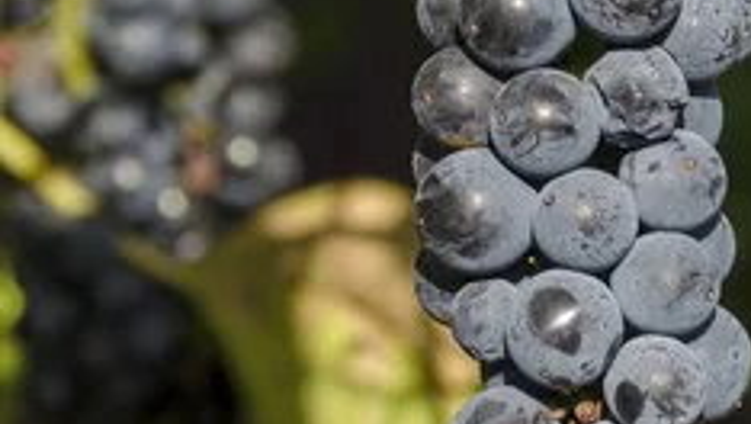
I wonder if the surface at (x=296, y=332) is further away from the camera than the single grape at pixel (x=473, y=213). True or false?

True

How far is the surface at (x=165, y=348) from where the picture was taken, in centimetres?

66.8

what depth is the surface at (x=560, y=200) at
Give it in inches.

17.5

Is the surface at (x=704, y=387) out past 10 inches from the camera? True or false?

True

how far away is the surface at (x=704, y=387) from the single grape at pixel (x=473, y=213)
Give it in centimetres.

3.5

